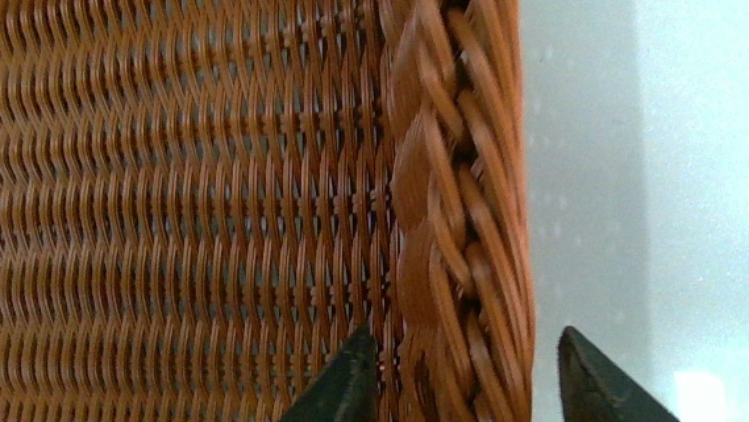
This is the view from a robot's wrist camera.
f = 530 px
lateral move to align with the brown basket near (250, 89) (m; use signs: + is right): -0.056
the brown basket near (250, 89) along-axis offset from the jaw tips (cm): 7.1
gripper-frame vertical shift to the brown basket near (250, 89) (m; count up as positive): 0.029
